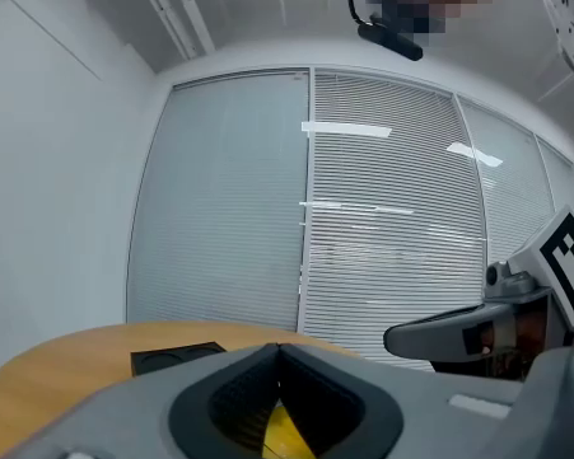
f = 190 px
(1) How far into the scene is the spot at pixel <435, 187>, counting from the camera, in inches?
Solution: 39.6
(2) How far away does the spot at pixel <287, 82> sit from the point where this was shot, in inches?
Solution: 48.7
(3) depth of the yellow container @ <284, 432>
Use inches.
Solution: 8.4
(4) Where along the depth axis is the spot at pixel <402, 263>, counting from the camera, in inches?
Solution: 36.6
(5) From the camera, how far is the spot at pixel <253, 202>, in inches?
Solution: 41.2
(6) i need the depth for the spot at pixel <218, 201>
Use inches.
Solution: 42.0
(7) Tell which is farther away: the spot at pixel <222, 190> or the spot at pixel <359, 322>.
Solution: spot at pixel <222, 190>
